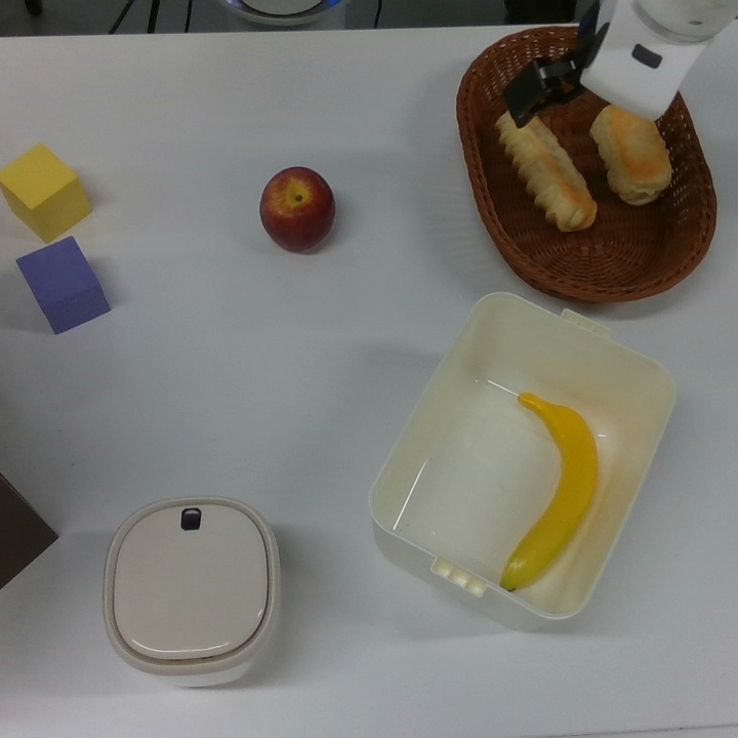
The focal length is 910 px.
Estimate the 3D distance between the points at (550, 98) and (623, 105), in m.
0.132
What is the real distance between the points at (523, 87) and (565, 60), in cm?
3.8
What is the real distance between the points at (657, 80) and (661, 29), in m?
0.033
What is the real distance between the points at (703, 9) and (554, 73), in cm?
15.0
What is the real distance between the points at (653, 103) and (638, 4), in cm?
6.6
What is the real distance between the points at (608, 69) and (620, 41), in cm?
2.0
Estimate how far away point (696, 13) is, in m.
0.604
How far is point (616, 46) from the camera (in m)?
0.633
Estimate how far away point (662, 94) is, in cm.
64.0
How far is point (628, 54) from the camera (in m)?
0.634
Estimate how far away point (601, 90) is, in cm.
64.6
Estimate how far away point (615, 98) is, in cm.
64.6
